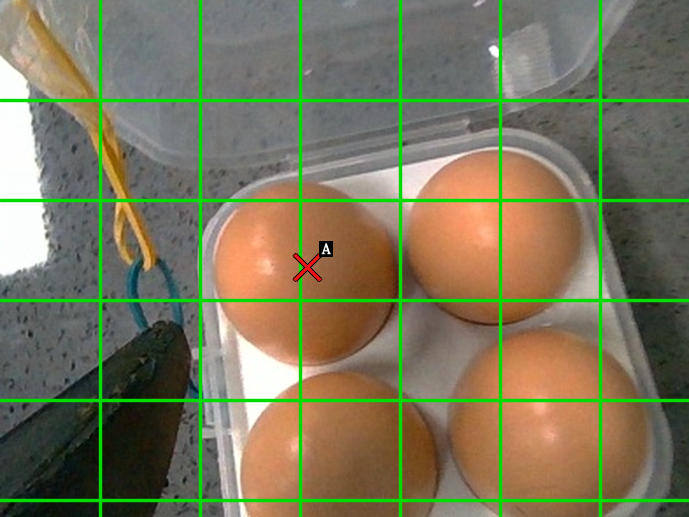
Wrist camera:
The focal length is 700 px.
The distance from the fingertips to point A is 5 centimeters.
